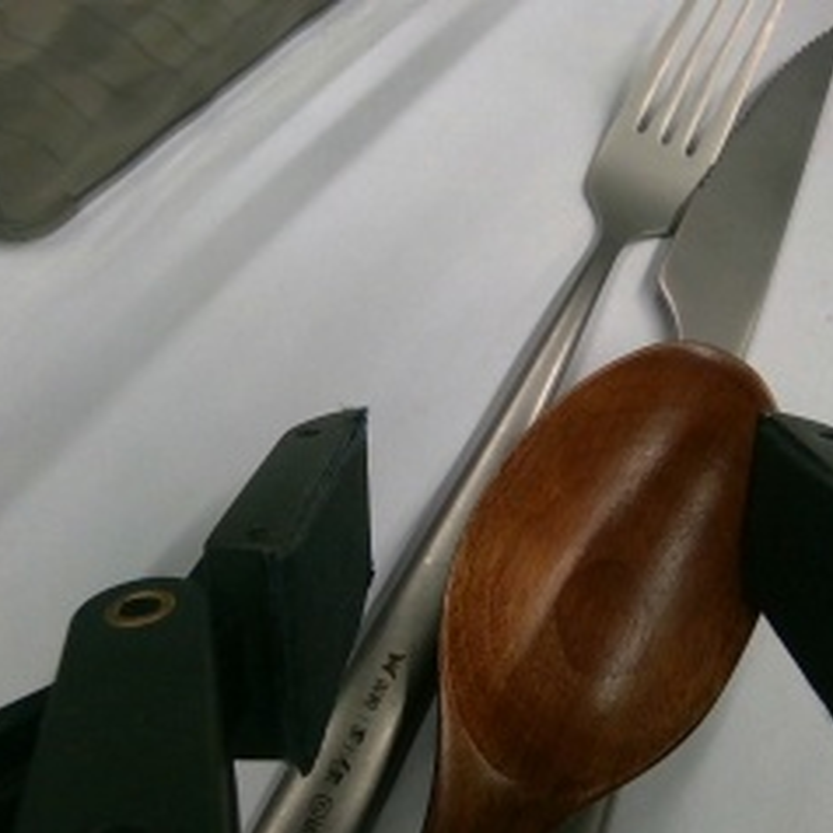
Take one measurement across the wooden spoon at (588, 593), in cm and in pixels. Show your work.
Real size ≈ 3.6 cm
Edges: (450, 581), (746, 607)
Apparent size = √((746 - 450)² + (607 - 581)²) = 297 px
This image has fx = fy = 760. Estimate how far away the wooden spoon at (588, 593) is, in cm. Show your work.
Distance from the camera = focal length × real size / apparent size = 760 × 3.6 / 297 = 9.2 cm
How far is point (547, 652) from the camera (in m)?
0.09
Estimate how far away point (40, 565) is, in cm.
11.3
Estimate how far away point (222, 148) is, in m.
0.15
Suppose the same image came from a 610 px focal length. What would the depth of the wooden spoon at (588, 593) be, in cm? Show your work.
Distance from the camera = focal length × real size / apparent size = 610 × 3.6 / 297 = 7.4 cm
